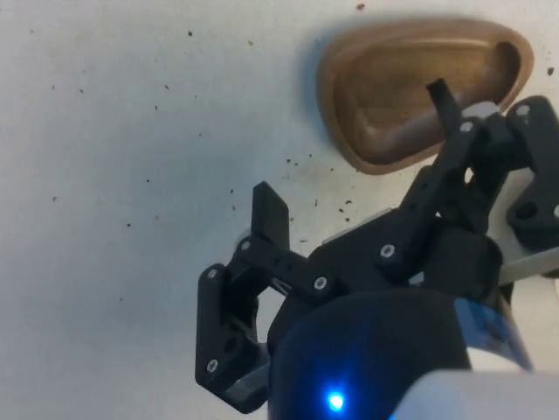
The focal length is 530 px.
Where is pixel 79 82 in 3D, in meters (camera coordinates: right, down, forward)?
(-0.102, -0.069, 0.270)

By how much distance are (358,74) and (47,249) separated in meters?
0.22

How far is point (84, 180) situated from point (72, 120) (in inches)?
1.52

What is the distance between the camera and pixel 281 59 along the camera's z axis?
0.26 meters

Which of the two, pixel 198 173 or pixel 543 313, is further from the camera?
pixel 543 313

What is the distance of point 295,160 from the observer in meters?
0.30

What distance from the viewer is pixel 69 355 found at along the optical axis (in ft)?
1.34

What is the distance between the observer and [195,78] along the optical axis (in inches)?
10.53

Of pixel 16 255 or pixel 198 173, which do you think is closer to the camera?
pixel 198 173

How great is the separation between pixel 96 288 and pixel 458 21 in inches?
10.77

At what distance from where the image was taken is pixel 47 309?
0.38m

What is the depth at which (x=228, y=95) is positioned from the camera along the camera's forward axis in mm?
273

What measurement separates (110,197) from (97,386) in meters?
0.20

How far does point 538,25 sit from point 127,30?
0.19 metres

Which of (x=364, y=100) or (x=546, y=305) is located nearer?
(x=364, y=100)

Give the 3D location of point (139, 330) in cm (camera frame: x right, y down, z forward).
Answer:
(-10.3, 8.1, 38.8)

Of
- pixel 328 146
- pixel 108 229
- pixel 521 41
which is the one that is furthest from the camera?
pixel 108 229

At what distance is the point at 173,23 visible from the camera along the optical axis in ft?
0.82

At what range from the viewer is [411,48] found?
9.78 inches

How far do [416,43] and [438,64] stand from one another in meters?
0.02

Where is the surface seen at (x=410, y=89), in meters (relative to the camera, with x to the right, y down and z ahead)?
(0.064, -0.064, 0.265)

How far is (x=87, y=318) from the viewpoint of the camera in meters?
0.38

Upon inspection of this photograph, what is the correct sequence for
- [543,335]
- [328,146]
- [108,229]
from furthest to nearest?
[543,335], [108,229], [328,146]
